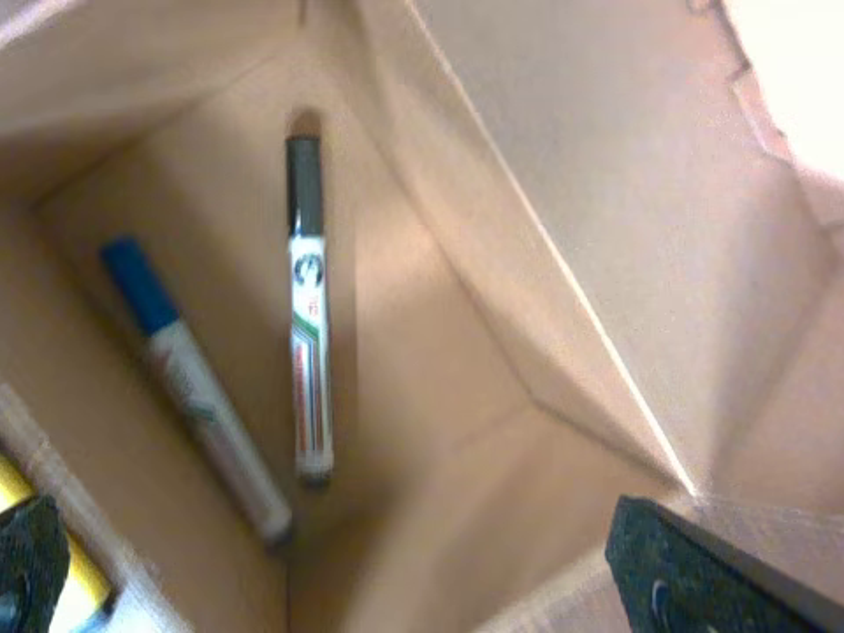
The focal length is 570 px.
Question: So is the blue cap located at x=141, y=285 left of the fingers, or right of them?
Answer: left

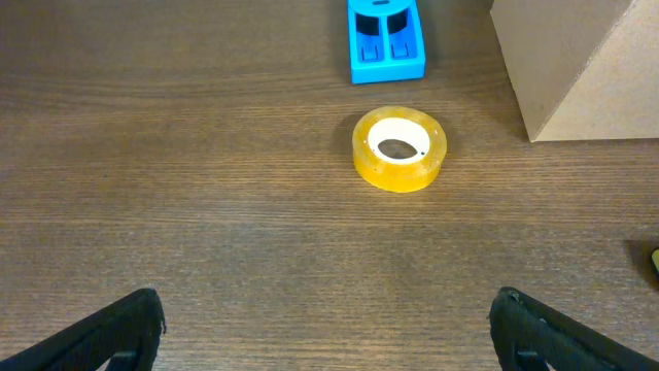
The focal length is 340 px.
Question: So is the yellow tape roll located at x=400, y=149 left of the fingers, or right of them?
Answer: right

